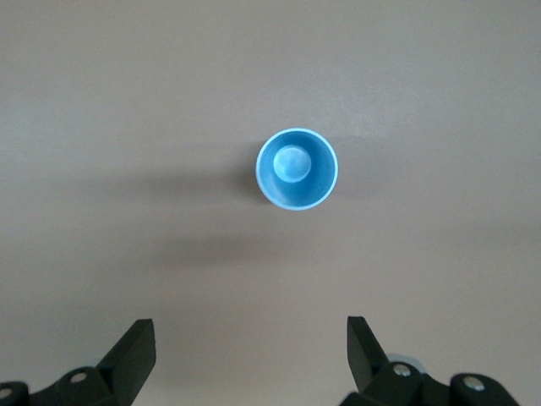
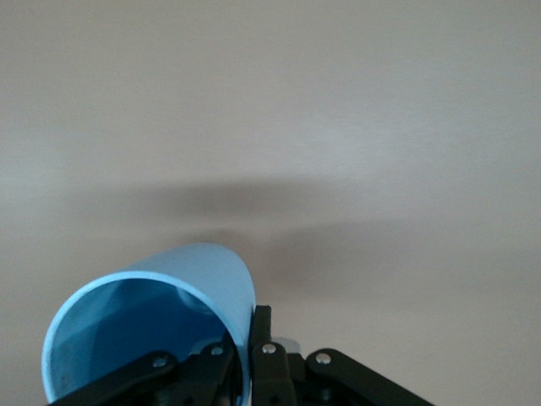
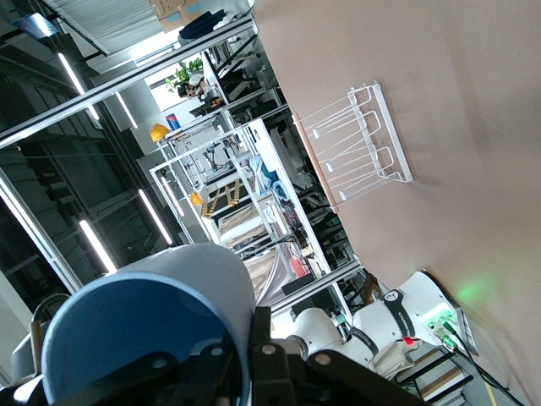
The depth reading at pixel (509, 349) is 69.2 centimetres.
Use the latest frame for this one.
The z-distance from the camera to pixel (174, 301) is 21.1 centimetres.
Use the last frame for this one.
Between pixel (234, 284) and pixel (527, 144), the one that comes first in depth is pixel (234, 284).
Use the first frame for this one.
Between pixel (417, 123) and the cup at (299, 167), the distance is 15.6 centimetres.
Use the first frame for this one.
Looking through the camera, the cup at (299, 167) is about 41.5 centimetres away.
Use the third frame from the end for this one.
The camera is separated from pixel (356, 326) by 13.6 centimetres.
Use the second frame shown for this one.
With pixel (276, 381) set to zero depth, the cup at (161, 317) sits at 10.8 centimetres.
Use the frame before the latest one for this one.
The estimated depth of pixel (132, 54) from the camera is 27.8 centimetres.
